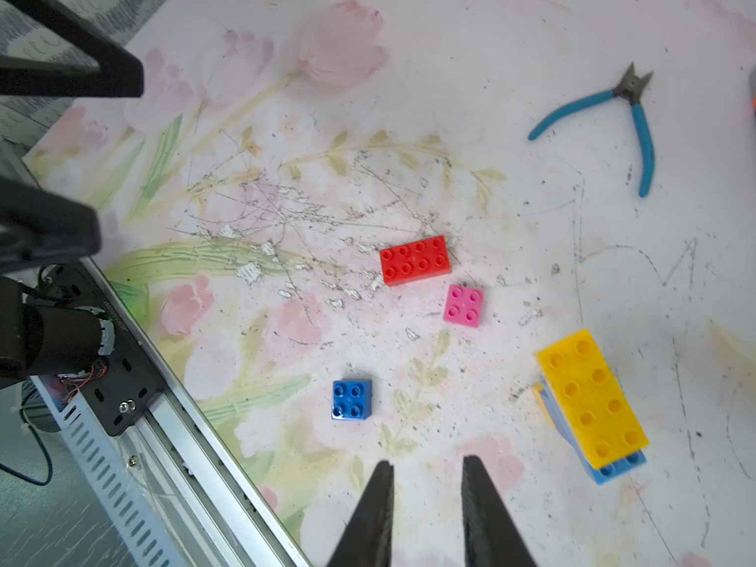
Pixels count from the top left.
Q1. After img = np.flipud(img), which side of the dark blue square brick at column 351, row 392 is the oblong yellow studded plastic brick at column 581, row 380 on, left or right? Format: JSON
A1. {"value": "right"}

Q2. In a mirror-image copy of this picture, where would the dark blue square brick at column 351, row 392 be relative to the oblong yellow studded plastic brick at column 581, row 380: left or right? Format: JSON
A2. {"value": "right"}

